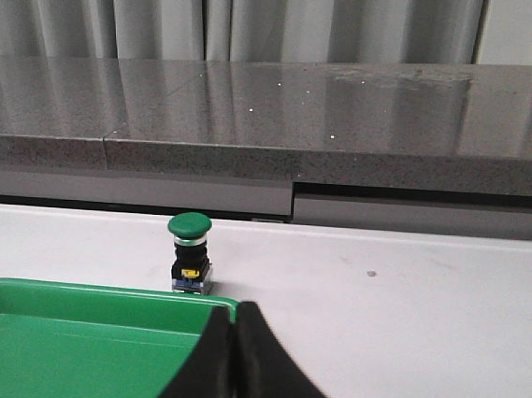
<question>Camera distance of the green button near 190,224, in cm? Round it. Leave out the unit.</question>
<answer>40</answer>
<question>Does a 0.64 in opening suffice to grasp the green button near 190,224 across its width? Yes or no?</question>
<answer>no</answer>
